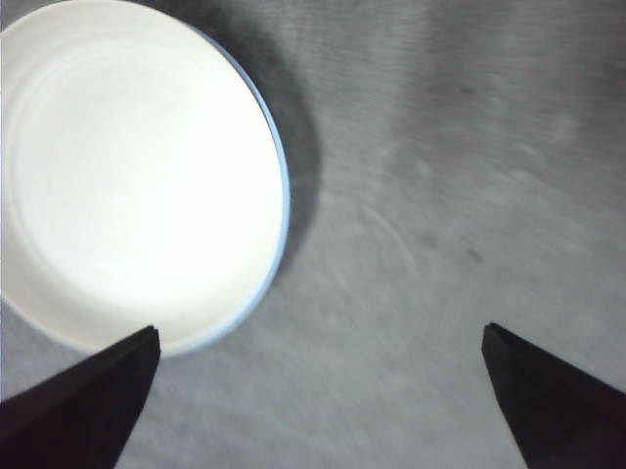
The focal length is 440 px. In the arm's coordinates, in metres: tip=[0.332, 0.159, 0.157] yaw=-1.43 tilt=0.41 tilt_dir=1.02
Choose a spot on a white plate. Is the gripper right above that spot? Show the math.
White plate: at (138, 176)
Spot straight below the gripper: (395, 262)
Error right in the image: about -0.151 m
Error up in the image: about 0.046 m
Image right, in the arm's axes = (cos(yaw), sin(yaw)) = (cos(-1.43), sin(-1.43)) = (0.140, -0.990)
Image up, in the arm's axes = (-sin(yaw), cos(yaw)) = (0.990, 0.140)
Move = error right * image right + error up * image up = -0.151 * (0.140, -0.990) + 0.046 * (0.990, 0.140) = (0.024, 0.156) m
Target = tip + move = (0.332, 0.159) + (0.024, 0.156) = (0.356, 0.315) m
Length of the move = sqrt(0.024^2 + 0.156^2) = 0.158 m
Lined up (within 0.02 m)? 0.158 >= 0.02, so no
